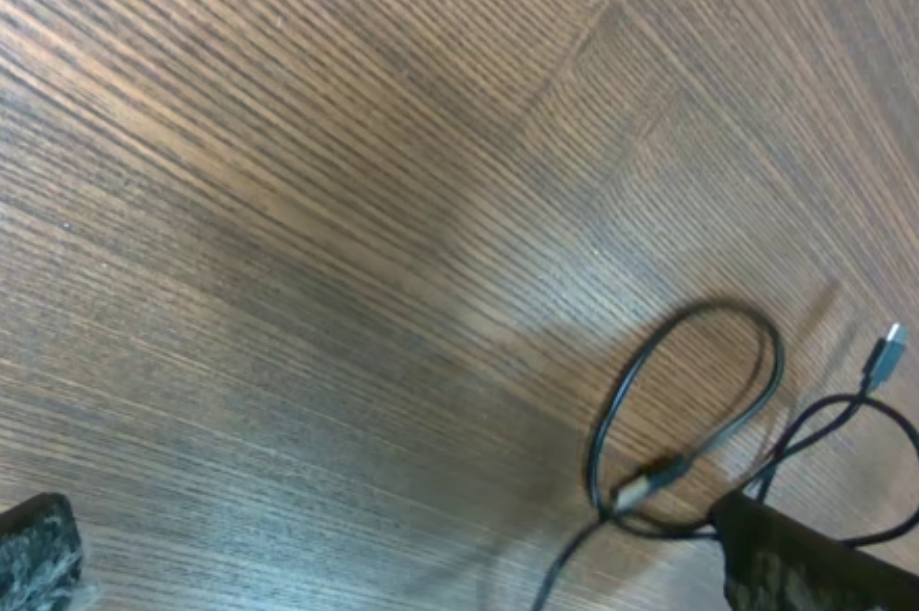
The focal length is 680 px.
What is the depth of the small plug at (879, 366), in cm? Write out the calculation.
True size: about 3.2 cm
Edges: (868, 391), (900, 326)
Size in pixels = sqrt((900 - 868)^2 + (391 - 326)^2) = 72 px
Depth = focal length * true size / size in pixels = 680 * 3.2 / 72 = 30.2 cm
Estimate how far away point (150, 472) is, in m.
0.170
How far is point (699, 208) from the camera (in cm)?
21.8
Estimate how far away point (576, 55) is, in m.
0.177
